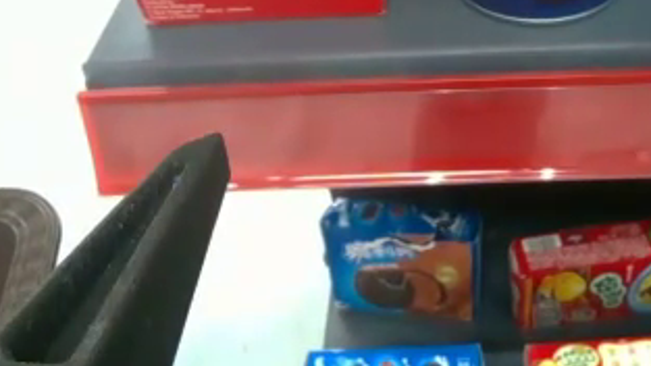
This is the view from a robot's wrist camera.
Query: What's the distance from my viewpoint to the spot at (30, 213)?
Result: That's 28.2 cm.
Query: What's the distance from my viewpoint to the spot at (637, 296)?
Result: That's 51.9 cm.
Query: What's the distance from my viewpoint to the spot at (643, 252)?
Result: That's 49.5 cm.
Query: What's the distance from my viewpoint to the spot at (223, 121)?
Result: That's 24.5 cm.
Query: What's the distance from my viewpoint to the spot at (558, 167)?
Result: That's 23.4 cm.
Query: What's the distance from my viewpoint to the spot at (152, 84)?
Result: That's 25.1 cm.
